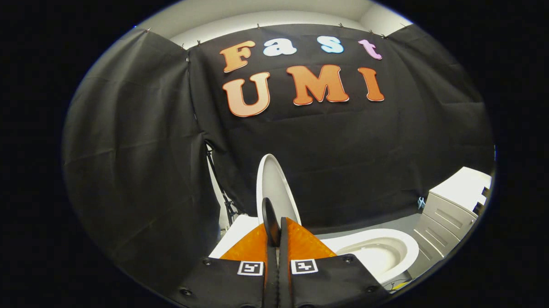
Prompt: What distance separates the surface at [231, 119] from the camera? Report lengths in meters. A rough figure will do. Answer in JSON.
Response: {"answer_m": 1.03}

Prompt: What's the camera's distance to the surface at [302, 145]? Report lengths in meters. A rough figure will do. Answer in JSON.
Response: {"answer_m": 0.97}

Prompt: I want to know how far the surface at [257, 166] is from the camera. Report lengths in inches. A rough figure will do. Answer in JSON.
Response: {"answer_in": 42}

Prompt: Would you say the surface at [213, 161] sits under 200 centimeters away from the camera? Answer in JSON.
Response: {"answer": true}

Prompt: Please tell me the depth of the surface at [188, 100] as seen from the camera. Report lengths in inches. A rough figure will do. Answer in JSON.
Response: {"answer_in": 37}

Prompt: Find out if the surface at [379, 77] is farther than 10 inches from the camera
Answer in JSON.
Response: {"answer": true}

